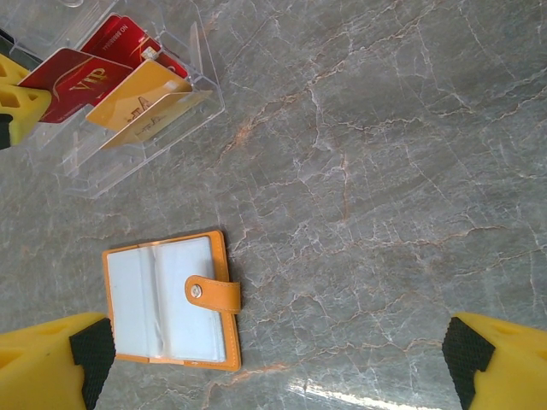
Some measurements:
The card holder @ (173, 298) stays put; if you carried the red card @ (74, 76) there, would you move it right or left across the image?
Right.

To move toward the credit card @ (150, 81), should the gripper go up or down in the image?
Up.

Which way, up or down in the image, would the red card @ (74, 76) have to slide to end up at the card holder @ (173, 298)?
Down.

